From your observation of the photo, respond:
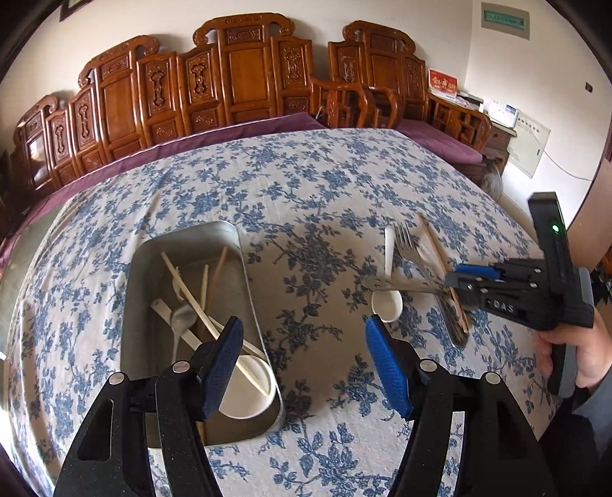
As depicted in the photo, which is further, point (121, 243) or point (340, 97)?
point (340, 97)

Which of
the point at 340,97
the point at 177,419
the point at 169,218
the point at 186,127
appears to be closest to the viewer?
the point at 177,419

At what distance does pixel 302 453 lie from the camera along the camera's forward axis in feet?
0.438

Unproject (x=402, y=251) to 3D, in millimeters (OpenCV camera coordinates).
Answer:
(124, 3, 286)

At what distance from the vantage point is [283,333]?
211 millimetres

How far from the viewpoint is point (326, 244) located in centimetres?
29.4

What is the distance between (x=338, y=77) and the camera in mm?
1062

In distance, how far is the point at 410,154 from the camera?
0.530 meters

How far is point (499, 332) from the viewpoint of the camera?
0.656 feet

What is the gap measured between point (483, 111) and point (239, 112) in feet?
5.514

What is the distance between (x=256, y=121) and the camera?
3.391ft

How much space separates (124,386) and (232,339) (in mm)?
59

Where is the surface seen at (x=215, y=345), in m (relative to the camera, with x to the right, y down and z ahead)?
(-0.041, 0.043, 0.095)

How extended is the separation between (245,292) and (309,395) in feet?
0.405

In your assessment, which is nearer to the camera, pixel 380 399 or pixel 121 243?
pixel 380 399

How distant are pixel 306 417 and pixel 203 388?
12.9 cm

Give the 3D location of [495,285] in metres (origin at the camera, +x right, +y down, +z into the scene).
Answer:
(0.179, 0.032, 0.168)

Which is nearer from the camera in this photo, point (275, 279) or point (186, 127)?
point (275, 279)

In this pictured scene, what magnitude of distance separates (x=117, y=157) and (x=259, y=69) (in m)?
0.872

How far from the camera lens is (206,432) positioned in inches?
5.46

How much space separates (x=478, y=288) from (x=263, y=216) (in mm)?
283

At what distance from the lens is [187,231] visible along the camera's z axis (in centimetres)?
23.4

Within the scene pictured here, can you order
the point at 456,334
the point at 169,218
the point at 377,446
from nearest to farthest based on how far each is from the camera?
the point at 377,446
the point at 456,334
the point at 169,218
